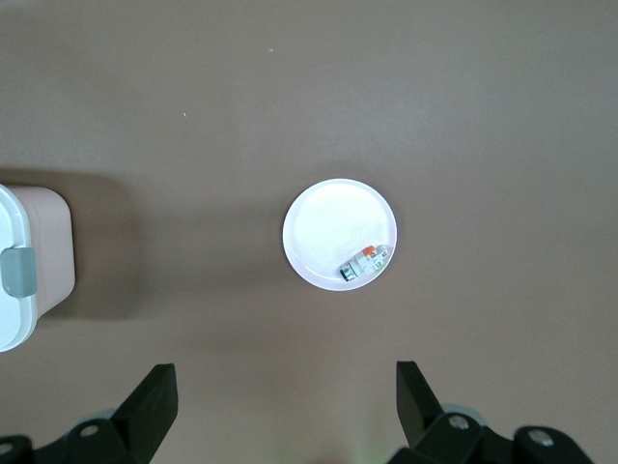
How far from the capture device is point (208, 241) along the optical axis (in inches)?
24.71

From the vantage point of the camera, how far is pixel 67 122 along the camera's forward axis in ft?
1.941

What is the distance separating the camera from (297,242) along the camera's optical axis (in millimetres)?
620

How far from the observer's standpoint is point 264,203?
0.615 m

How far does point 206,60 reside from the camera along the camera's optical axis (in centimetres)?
57.4

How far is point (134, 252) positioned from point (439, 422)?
625 millimetres

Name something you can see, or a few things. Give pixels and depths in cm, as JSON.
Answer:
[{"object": "pale pink plate", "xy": [327, 222], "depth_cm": 61.5}, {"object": "white box", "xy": [20, 261], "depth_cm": 47.1}]

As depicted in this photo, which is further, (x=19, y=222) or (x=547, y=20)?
(x=547, y=20)

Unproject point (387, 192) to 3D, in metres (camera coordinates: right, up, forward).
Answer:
(0.125, 0.066, 0.611)

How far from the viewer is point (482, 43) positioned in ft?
1.861

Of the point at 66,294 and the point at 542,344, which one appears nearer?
the point at 66,294

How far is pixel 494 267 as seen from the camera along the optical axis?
634 millimetres

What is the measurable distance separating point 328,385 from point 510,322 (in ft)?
1.118

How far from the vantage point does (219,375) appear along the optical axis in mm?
675

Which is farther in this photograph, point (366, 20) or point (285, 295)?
point (285, 295)

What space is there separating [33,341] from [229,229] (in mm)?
416

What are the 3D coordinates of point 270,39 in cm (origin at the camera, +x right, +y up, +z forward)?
(-6.1, 29.7, 56.8)

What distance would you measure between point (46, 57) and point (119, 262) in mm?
338
